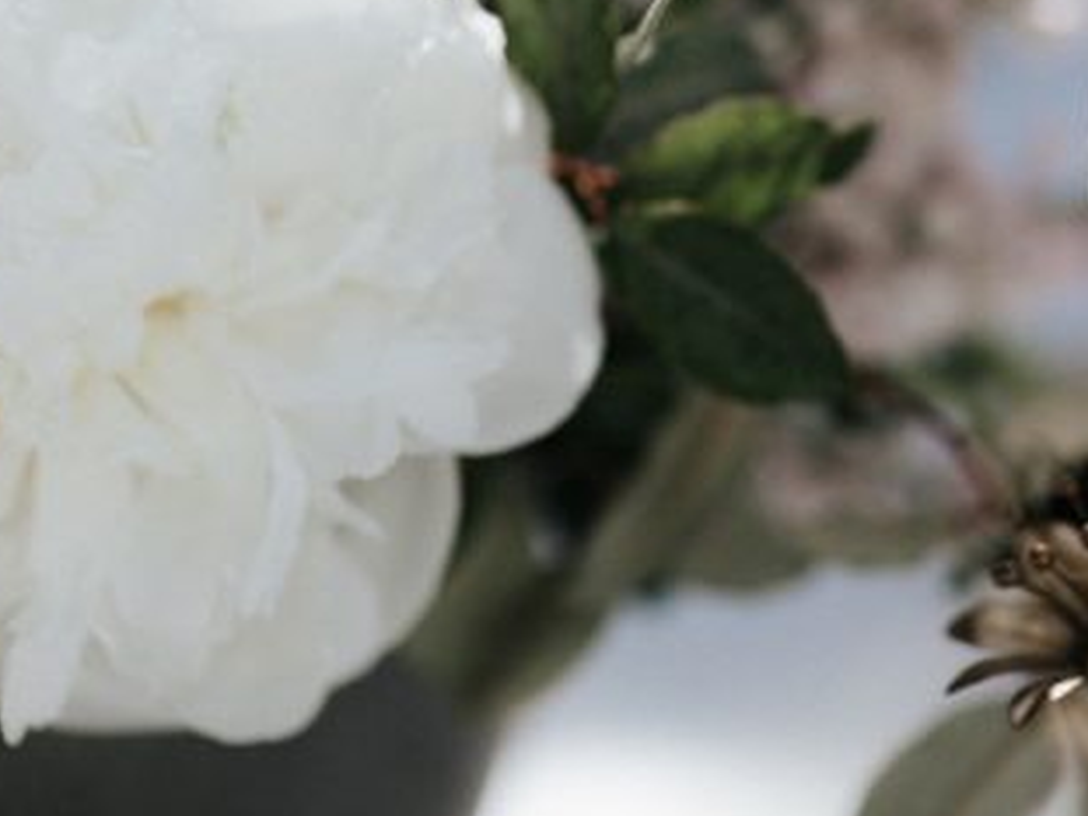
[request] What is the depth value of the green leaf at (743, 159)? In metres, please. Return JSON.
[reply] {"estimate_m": 0.704}
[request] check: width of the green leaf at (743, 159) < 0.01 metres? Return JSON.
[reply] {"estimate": false}
